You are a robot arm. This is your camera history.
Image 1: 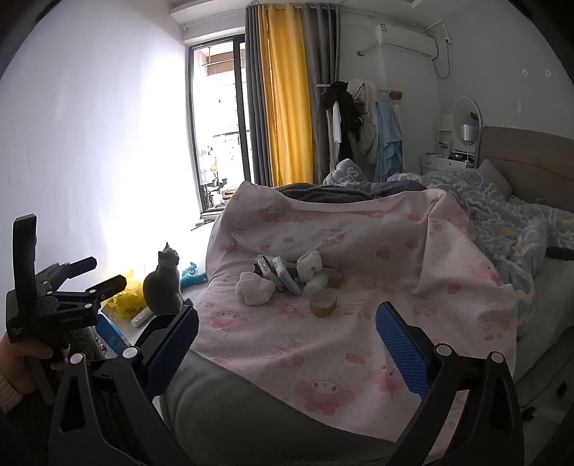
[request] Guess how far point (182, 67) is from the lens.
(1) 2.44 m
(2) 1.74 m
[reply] 2
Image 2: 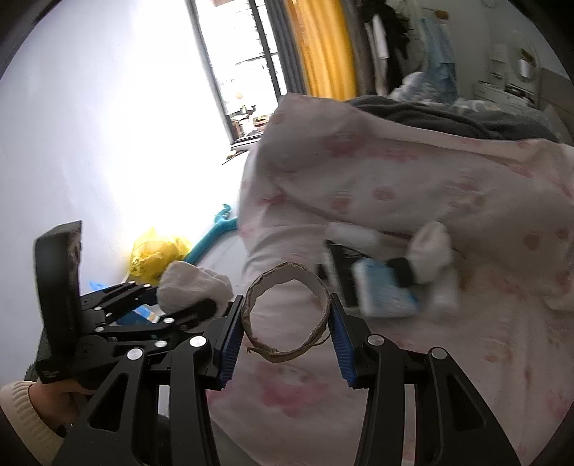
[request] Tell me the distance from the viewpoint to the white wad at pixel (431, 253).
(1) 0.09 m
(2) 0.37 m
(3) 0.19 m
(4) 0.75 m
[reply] 3
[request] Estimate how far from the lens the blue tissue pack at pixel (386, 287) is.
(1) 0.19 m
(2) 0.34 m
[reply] 1
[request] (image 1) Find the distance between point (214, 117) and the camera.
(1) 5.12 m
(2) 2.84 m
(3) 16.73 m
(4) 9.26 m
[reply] 2
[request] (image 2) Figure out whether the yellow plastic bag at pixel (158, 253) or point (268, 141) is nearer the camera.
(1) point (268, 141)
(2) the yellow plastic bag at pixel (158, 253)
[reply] 1
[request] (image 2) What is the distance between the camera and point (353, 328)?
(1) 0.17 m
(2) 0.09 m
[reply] 2
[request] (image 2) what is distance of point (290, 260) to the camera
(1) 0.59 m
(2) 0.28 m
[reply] 2
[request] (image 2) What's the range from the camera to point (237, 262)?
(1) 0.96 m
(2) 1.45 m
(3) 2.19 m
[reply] 1
